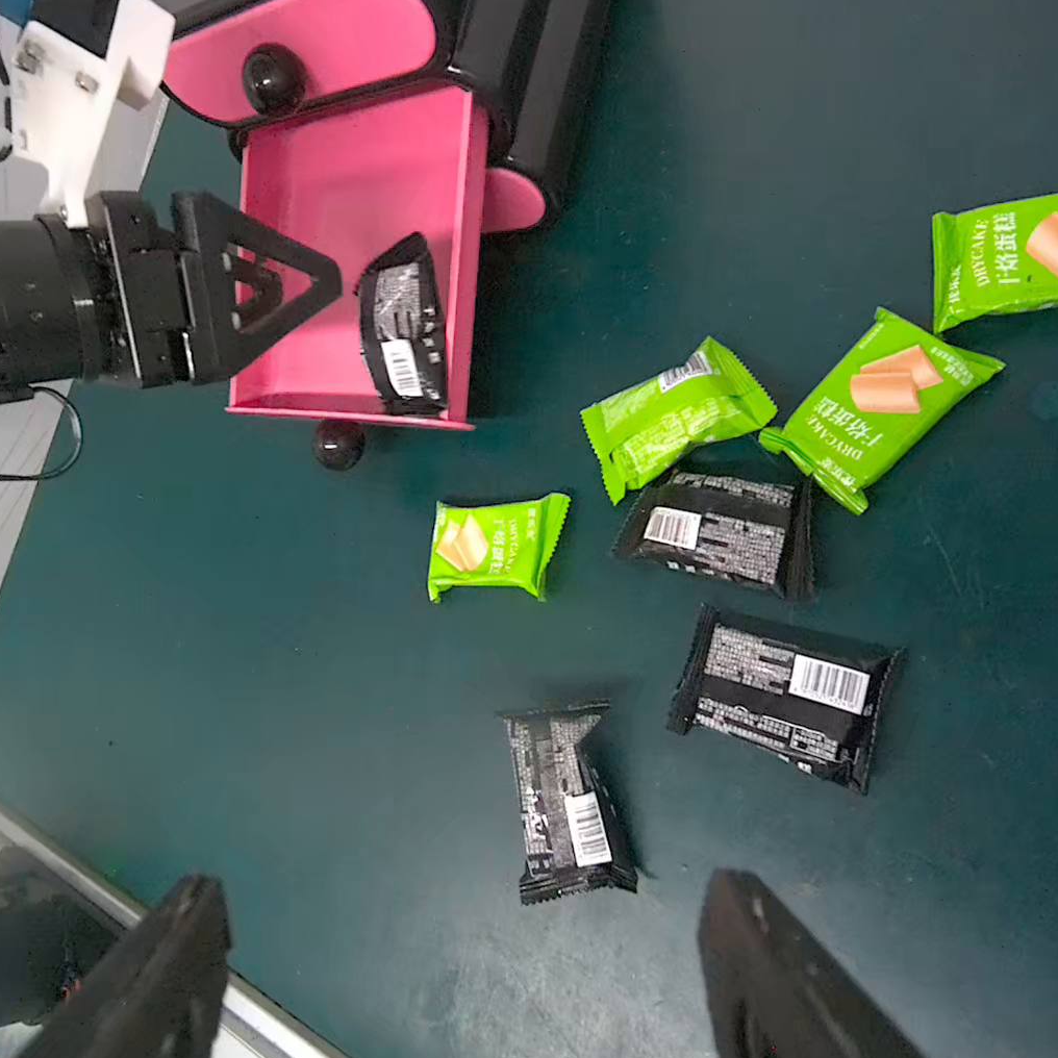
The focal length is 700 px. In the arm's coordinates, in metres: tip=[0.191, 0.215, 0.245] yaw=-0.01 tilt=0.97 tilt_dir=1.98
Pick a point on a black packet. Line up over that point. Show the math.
Black packet: pixel (777, 684)
Where the gripper would land: (750, 867)
Gap right in the picture: about 0.023 m
Gap up in the picture: about 0.065 m
Picture right, in the arm's axes = (cos(yaw), sin(yaw)) = (cos(-0.01), sin(-0.01)) = (1.000, -0.010)
Picture up, in the arm's axes = (-sin(yaw), cos(yaw)) = (0.010, 1.000)
Move = gap right * picture right + gap up * picture up = 0.023 * (1.000, -0.010) + 0.065 * (0.010, 1.000) = (0.024, 0.065) m
Goal = tip + move = (0.191, 0.215) + (0.024, 0.065) = (0.215, 0.280) m
Distance to move = sqrt(0.024^2 + 0.065^2) = 0.069 m
Lined up before moving (within 0.02 m)? 0.069 >= 0.02, so no
